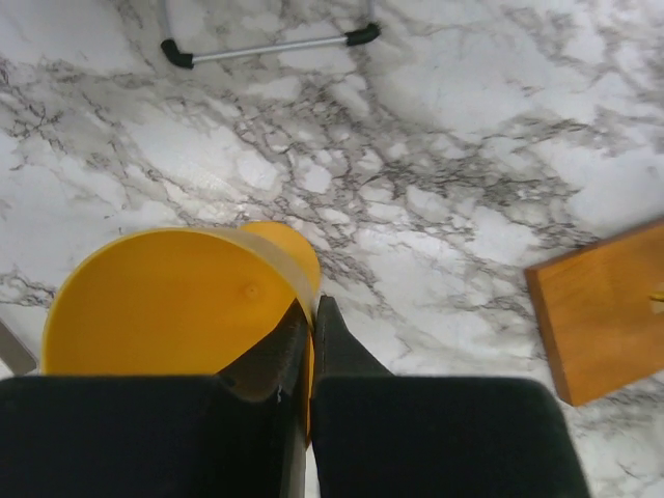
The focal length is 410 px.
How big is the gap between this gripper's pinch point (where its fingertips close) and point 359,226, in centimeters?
17.5

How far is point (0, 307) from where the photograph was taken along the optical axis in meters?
0.28

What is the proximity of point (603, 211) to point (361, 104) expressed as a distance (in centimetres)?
23.0

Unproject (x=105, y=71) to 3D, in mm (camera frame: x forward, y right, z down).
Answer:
(286, -164, -130)

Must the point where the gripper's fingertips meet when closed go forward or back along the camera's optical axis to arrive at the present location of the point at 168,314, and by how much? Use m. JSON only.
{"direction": "forward", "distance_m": 0.019}

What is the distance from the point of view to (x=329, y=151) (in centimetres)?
31.2

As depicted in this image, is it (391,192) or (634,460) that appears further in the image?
(634,460)

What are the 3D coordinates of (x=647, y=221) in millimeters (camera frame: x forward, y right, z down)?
(357, 278, -29)

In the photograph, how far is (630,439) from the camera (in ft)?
1.19

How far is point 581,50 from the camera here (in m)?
0.34

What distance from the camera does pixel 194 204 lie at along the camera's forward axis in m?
0.30

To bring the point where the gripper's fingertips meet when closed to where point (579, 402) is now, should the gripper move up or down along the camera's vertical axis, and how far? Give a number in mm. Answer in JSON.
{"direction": "down", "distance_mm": 103}

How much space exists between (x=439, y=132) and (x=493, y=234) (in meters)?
0.10

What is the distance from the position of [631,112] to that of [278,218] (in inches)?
12.58

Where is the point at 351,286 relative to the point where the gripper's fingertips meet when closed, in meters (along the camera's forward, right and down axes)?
(0.169, 0.019, 0.007)

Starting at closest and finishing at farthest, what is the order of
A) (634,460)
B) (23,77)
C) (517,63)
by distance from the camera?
1. (23,77)
2. (517,63)
3. (634,460)

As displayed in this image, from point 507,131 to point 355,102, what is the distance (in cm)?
13.0

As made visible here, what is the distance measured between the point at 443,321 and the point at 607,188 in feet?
0.61

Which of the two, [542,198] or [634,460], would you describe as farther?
[634,460]

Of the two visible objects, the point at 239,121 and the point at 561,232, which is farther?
the point at 561,232

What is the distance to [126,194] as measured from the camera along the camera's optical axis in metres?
0.29

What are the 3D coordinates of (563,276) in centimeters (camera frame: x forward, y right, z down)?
(32.4, 18.3, 1.8)

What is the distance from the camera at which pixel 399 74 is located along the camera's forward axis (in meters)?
0.32

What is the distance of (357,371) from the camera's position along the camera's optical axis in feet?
0.26

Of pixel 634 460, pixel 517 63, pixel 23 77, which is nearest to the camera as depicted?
pixel 23 77

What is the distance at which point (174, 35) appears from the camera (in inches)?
11.46

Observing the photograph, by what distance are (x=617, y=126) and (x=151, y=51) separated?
15.11 inches
